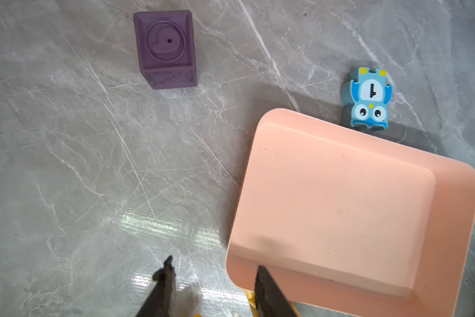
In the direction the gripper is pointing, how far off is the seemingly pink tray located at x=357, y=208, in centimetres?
Around 15.4 cm to go.
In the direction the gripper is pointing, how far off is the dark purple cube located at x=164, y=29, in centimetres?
Around 17.6 cm to go.
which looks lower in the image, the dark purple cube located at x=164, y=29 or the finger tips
The finger tips are lower in the image.
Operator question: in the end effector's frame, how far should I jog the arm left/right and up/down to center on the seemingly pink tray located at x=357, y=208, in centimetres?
It's 18.1 cm right and 9.1 cm down.
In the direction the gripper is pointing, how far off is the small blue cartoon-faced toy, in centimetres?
Around 20.1 cm to go.
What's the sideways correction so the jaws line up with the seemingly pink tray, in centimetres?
18.1 cm right.
